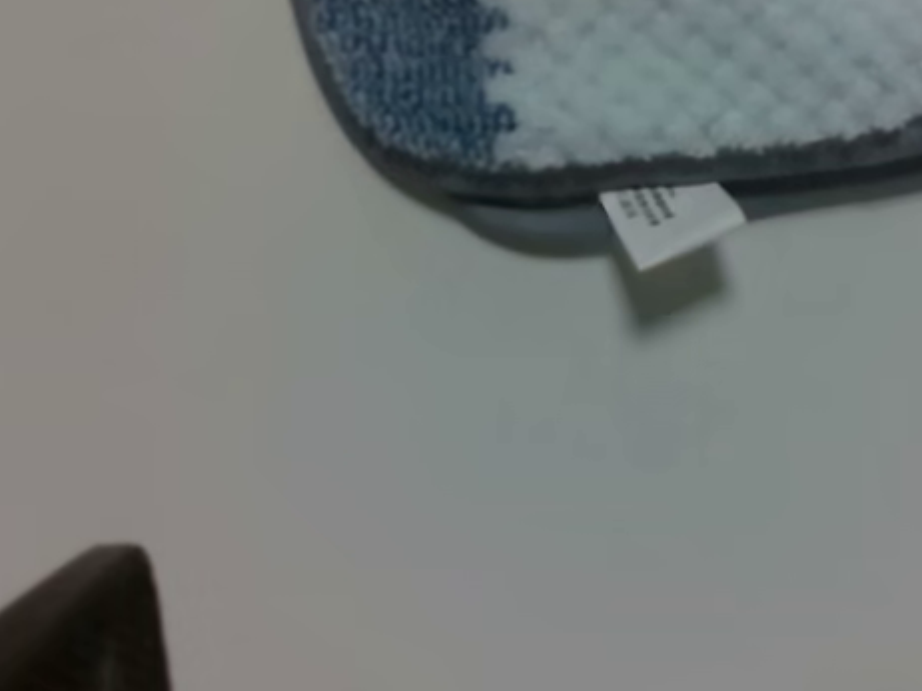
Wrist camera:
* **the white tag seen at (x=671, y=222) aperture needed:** 20mm.
